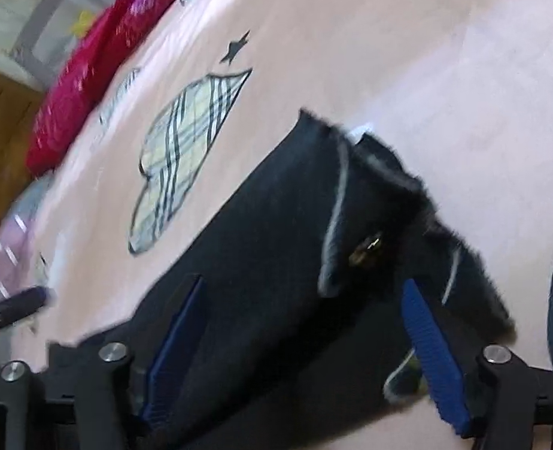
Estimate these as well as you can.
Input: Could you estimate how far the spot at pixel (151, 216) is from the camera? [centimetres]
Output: 36 cm
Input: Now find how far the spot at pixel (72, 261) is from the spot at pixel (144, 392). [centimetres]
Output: 54 cm
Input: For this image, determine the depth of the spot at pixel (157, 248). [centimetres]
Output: 31 cm
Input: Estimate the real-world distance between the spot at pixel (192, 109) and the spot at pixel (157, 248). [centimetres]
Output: 16 cm
